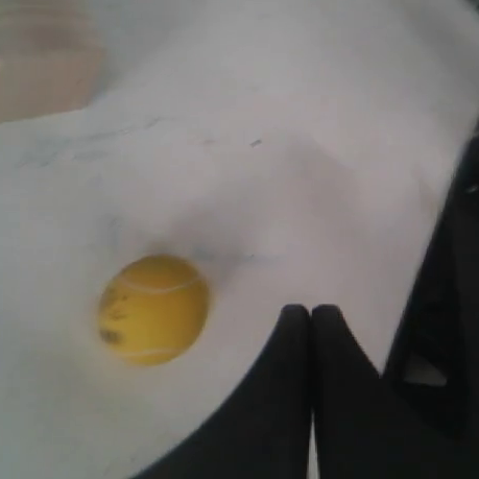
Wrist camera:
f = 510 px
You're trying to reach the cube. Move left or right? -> Left.
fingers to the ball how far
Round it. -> Around 17 centimetres.
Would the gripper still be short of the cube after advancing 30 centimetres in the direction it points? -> No.
